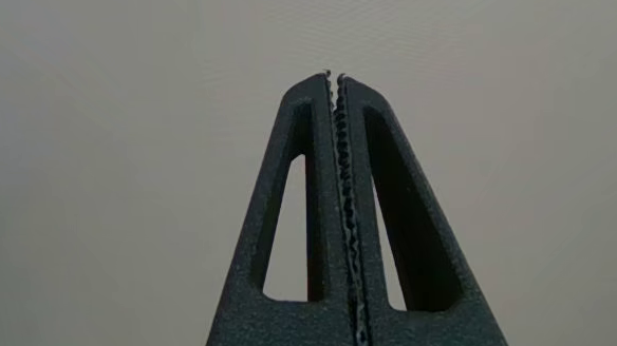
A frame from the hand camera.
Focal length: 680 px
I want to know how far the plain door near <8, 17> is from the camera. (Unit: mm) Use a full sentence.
Along the camera's viewing axis, the plain door near <8, 17> is 402 millimeters out.

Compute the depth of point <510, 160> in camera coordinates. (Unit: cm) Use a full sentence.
Measured from the camera, point <510, 160> is 48.3 centimeters away.

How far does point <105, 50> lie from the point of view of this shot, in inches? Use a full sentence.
From where the picture was taken, point <105, 50> is about 16.5 inches away.

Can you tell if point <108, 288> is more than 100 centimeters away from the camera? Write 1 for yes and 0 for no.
0

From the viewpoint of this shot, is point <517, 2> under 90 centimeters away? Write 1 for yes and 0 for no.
1

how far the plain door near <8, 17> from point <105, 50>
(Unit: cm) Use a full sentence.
The real-world distance between the plain door near <8, 17> and point <105, 50> is approximately 6.1 centimeters.

